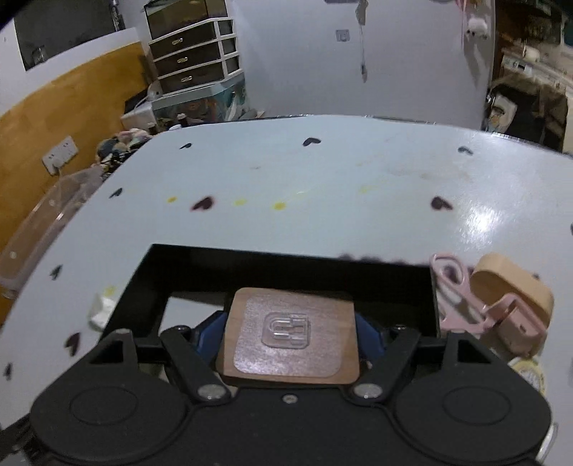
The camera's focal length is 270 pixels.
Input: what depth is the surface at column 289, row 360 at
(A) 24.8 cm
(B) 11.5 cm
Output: B
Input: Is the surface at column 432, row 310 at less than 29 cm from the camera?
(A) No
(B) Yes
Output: B
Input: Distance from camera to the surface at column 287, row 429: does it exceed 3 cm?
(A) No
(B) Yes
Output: B
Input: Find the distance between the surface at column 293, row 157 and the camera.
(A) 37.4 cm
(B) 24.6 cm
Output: A
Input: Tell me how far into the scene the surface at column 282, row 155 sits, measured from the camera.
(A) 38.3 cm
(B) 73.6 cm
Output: A
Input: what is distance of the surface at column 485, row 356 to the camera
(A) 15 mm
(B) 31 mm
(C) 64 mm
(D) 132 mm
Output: C
